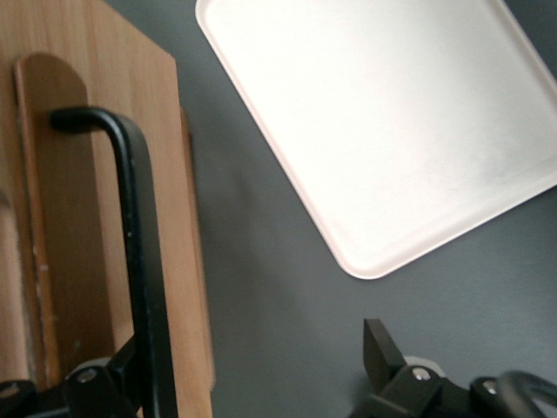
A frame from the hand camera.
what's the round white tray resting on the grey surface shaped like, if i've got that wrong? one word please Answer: rectangular
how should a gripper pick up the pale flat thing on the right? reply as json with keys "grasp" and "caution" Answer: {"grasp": "pinch it by the raised rim", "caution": "keep it level so anything on it doesn't slide off"}
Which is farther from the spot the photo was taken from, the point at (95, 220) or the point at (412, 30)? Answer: point at (412, 30)
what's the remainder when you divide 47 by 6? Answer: the remainder is 5, since 6 times 7 is 42.
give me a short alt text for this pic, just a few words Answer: robot gripper over a workspace with tray and wood
